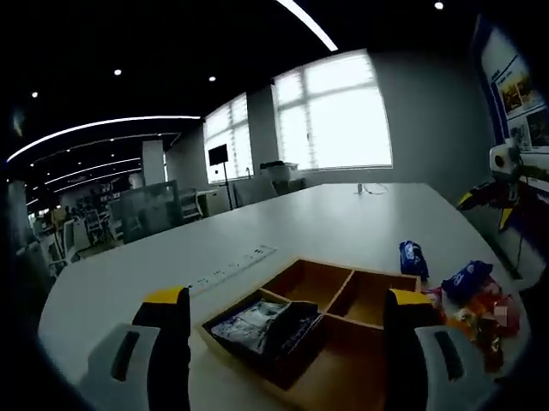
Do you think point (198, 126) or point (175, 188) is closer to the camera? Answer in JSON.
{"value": "point (175, 188)"}
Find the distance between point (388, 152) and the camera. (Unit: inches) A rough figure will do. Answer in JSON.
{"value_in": 76}
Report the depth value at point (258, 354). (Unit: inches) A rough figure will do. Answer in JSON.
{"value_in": 4}
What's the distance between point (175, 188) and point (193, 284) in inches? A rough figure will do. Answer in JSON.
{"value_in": 36}
